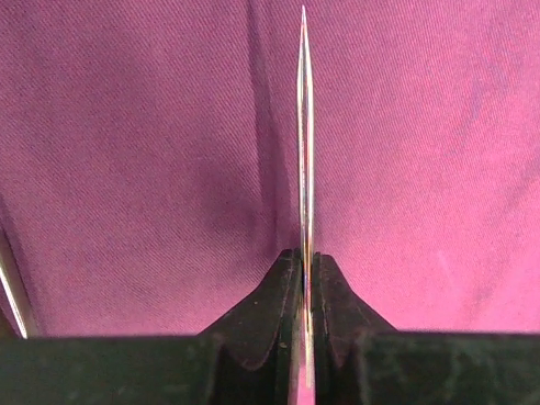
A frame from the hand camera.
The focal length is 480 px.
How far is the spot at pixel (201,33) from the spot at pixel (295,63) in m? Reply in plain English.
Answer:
About 0.024 m, straight-line.
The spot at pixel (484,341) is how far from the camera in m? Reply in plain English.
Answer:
Depth: 0.033 m.
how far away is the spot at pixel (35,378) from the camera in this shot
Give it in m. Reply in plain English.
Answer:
It's roughly 0.034 m from the lens.
